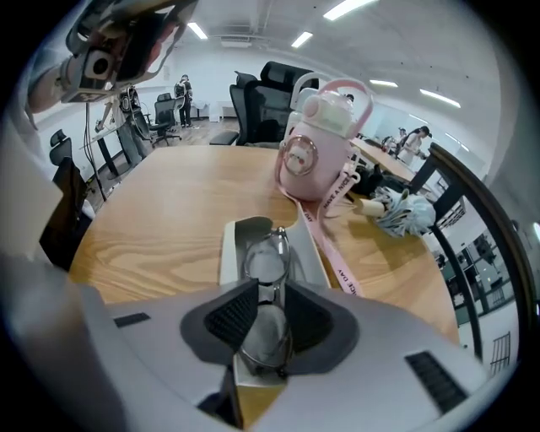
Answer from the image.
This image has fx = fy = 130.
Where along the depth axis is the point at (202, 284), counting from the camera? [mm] Around 113 mm.
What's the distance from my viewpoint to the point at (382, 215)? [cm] 19.7 cm from the camera.
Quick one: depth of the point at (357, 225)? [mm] Roughly 210 mm.
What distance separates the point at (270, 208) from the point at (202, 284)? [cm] It's about 13.9 cm.
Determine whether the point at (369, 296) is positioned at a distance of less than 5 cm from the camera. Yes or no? no
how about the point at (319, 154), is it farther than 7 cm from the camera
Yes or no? yes
